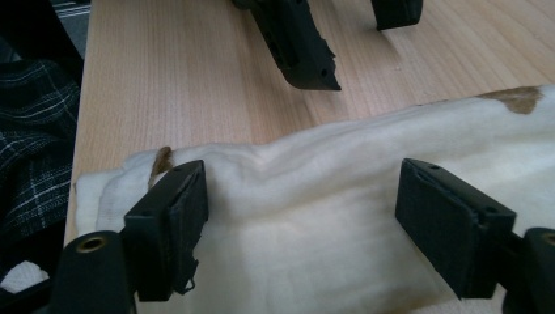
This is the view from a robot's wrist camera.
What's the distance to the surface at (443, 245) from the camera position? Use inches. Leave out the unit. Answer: 2.8
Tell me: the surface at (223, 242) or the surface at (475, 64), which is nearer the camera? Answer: surface at (223, 242)
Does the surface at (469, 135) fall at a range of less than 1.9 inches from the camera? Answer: No
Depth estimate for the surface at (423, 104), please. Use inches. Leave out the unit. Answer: 5.1
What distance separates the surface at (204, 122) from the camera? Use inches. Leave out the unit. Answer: 5.2
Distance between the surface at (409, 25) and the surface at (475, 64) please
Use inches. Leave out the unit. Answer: 1.5
